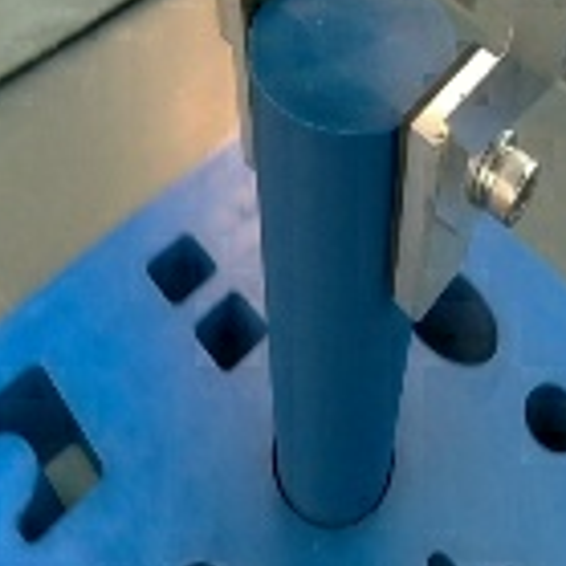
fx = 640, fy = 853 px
> i need the depth for pixel (x=454, y=124)
Roughly 10.5 cm from the viewpoint.
> Looking at this photo, is pixel (x=160, y=299) or pixel (x=91, y=506) farther from where the picture was taken?
Probably pixel (x=160, y=299).
> I want to know how far pixel (x=531, y=384) is from the camera.
About 23.3 cm from the camera.
> what is distance of pixel (x=87, y=437) to the camera
I'd estimate 23.0 cm.
> need distance pixel (x=160, y=368) to pixel (x=160, y=299)
Around 2.5 cm.
> what is distance of pixel (x=132, y=372) to the camera
About 24.2 cm.
